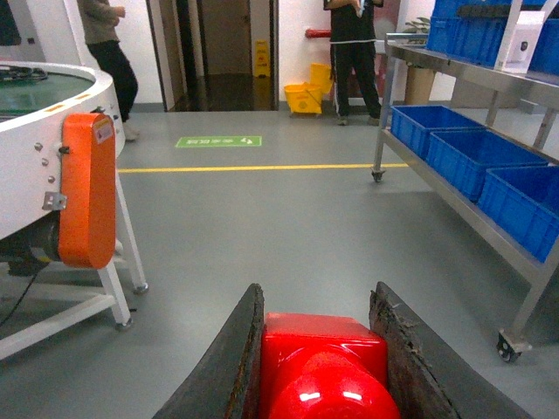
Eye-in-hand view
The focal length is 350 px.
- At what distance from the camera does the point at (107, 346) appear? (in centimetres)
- 130.9 centimetres.
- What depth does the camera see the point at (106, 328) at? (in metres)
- 1.380 metres.
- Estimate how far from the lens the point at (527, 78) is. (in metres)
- 1.148 metres.
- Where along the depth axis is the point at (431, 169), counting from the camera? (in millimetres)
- 1744 millimetres.
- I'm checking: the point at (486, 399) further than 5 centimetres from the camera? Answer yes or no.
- Yes.
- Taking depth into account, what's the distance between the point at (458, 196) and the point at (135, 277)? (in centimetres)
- 142.4 centimetres.
